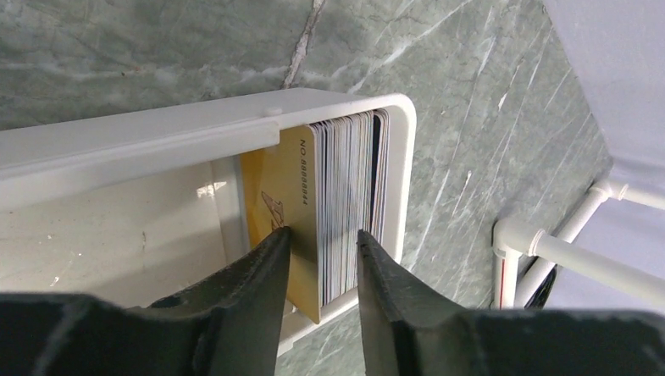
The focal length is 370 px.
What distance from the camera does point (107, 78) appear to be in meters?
0.131

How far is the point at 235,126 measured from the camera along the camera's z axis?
106mm

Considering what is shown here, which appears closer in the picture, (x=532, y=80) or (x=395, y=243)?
(x=395, y=243)

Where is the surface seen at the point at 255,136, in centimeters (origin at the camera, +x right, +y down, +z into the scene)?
(-2.3, -1.5, 11.0)

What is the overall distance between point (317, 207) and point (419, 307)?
0.070 metres

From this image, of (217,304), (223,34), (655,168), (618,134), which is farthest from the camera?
(655,168)

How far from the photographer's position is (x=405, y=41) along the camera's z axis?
0.222m

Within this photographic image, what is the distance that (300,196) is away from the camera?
0.464 feet

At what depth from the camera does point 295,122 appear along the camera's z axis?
12.0cm

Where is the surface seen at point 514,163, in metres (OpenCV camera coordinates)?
(0.201, -0.028, 0.398)

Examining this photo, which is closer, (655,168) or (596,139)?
(596,139)

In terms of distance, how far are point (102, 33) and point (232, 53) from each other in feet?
0.157

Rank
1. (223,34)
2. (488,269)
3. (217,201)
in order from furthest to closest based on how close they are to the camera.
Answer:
1. (488,269)
2. (217,201)
3. (223,34)

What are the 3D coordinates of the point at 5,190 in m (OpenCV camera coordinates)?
(-0.068, 0.000, 0.076)

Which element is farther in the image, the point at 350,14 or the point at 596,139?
the point at 596,139

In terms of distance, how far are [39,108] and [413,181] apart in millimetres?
225

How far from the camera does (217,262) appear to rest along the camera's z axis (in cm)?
18.6

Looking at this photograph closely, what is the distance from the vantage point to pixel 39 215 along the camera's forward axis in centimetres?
13.1

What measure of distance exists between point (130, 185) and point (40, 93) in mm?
42

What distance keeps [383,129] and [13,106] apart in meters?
0.127

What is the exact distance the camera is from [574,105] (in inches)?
18.13

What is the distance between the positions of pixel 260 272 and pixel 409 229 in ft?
0.724

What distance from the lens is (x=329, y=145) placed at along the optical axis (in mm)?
131
